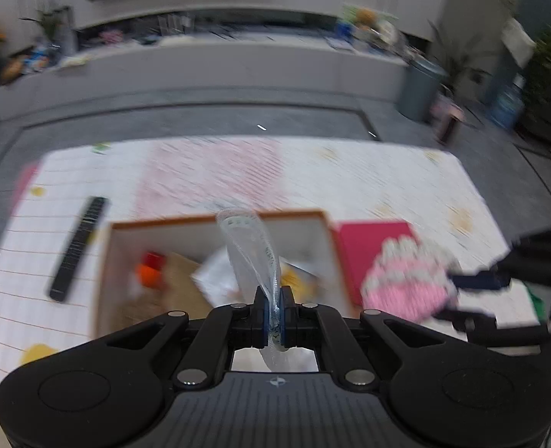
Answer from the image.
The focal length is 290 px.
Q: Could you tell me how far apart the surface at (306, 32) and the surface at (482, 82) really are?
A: approx 1.566 m
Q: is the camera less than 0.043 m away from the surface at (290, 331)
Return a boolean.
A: False
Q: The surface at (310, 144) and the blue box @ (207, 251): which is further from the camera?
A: I don't see any blue box in this image.
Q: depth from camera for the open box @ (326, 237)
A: The open box @ (326, 237) sits about 0.362 m away.
